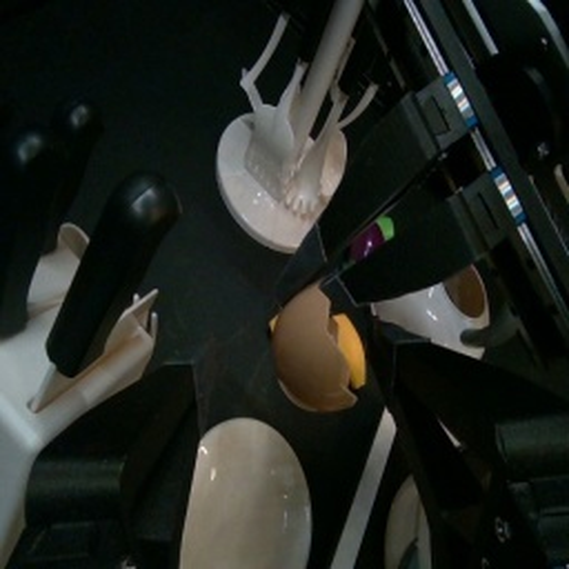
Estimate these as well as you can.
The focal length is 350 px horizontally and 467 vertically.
1. If I'm looking through this camera, how far away is the surface at x=272, y=465 in centimetres?
25.2 centimetres
2. Determine whether the surface at x=161, y=323 is positioned at a distance of less than 65 centimetres from the camera. Write 1 for yes and 0 for no.
1
3. Checking: how far is the surface at x=227, y=463 from my camera right now in centimetres?
24.1 centimetres
4. Which is farther away in this picture, the surface at x=145, y=187 or the surface at x=450, y=332?
The surface at x=450, y=332
5. Along the camera's optical axis, how much farther is the surface at x=283, y=212 than the surface at x=30, y=412 in centimetres?
23.0 centimetres
6. need distance the surface at x=161, y=323 to the surface at x=272, y=465
[centimetres]
11.6 centimetres
7. Roughly how far is the surface at x=30, y=412 from the surface at x=283, y=212 in the actual scene in centimetres?
25.7 centimetres
8. How long would a straight line from the surface at x=227, y=463 to the surface at x=145, y=187 be in centimetres?
19.3 centimetres
